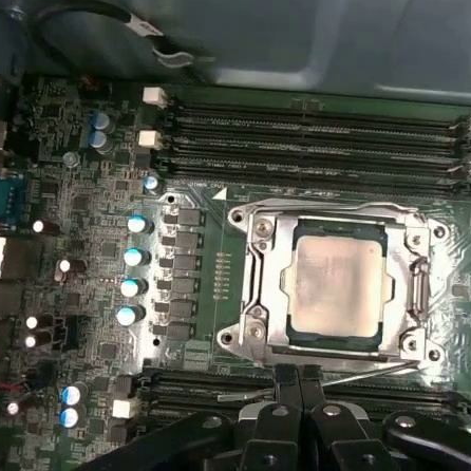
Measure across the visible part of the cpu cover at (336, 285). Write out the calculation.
True size ≈ 8.4 cm
Endpoints: (243, 281), (429, 290)
Size in pixels = √((429 - 243)² + (290 - 281)²) = 186 px
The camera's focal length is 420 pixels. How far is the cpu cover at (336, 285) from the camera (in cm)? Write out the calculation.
Distance from the camera = focal length · true size / size in pixels = 420 · 8.4 / 186 = 19.0 cm
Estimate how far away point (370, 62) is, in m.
0.173
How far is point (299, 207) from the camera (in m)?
0.192
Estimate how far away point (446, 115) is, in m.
0.199
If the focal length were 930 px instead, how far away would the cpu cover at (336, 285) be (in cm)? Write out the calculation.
Distance from the camera = focal length · true size / size in pixels = 930 · 8.4 / 186 = 42.0 cm
